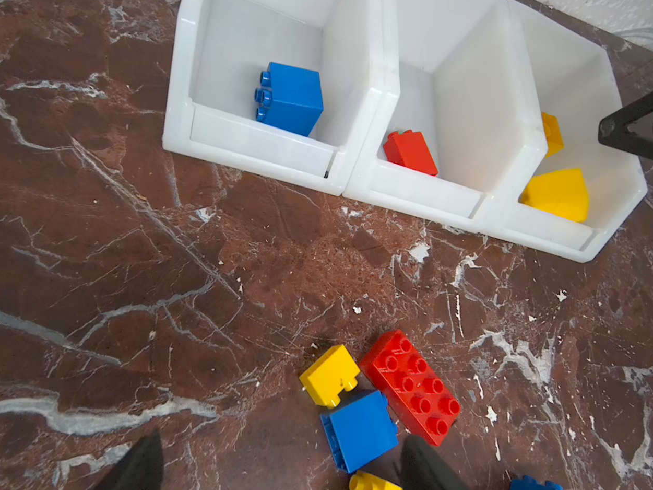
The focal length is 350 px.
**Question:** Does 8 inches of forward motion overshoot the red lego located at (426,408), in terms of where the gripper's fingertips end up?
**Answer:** Yes

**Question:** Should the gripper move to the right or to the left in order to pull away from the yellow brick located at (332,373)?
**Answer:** Left

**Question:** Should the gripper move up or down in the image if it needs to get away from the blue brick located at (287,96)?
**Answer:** Down

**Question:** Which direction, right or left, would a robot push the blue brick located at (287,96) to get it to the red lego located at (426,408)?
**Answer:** Right

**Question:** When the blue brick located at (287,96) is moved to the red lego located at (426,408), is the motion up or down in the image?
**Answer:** Down

